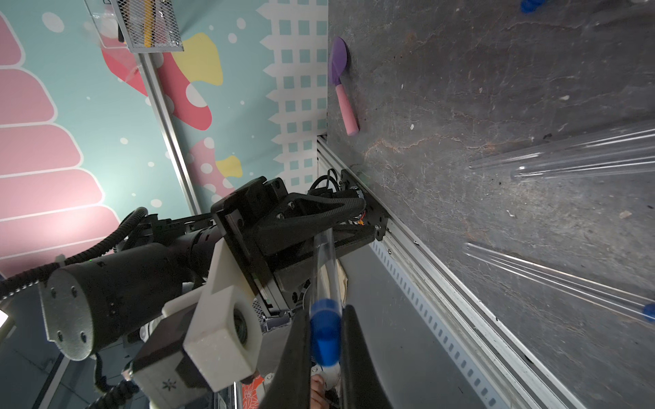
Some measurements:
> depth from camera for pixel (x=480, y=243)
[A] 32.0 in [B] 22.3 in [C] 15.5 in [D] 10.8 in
[D]
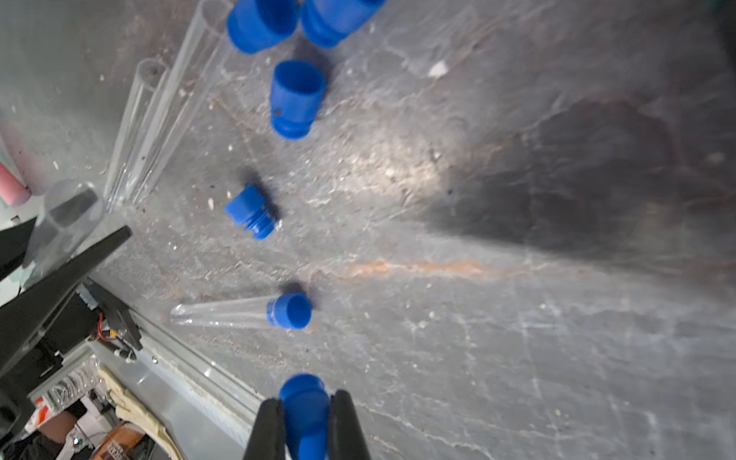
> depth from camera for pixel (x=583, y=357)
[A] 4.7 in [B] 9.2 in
[A]
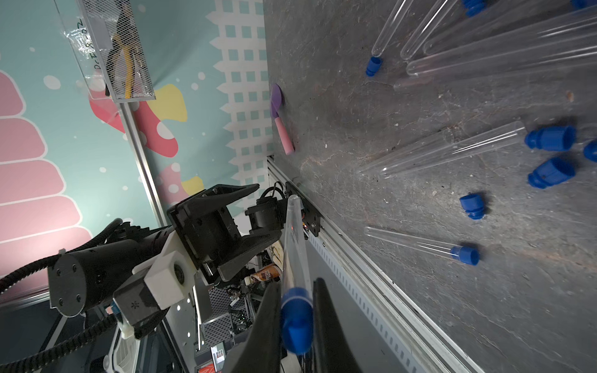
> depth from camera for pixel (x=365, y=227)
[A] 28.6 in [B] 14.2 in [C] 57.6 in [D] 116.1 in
[B]
